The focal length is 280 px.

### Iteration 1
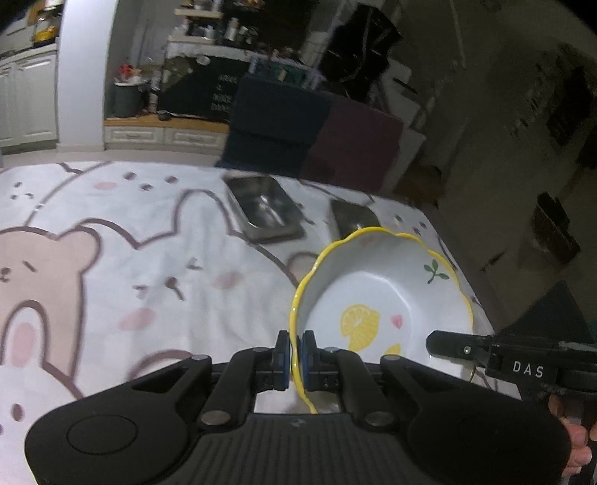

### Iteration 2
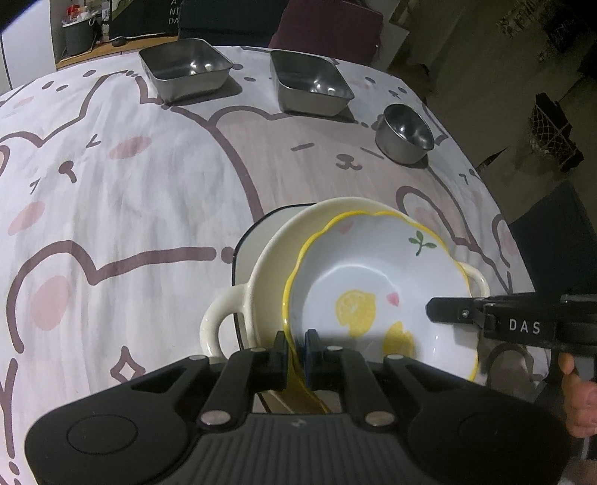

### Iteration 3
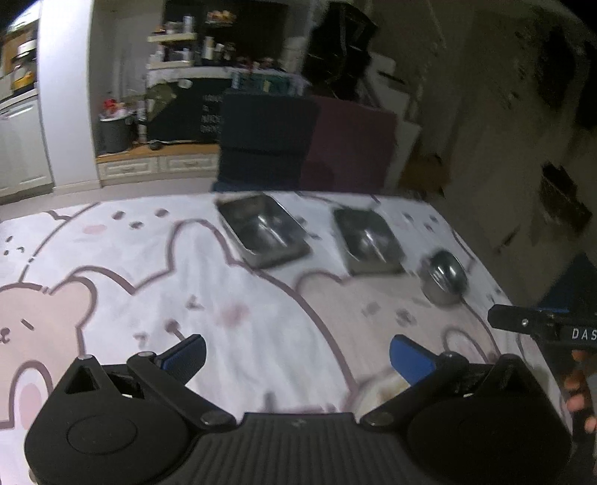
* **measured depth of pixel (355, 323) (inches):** 15.1
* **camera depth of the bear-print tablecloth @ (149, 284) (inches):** 14.0
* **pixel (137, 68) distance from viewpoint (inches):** 58.6
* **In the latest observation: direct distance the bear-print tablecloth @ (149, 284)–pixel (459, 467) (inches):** 15.8
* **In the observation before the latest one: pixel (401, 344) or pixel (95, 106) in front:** pixel (401, 344)
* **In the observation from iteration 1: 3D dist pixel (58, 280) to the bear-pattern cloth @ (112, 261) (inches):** 3.6
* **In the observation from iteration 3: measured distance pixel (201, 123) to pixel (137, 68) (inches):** 32.6
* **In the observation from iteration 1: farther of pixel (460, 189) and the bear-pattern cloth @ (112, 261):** pixel (460, 189)
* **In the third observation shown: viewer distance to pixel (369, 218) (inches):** 20.3
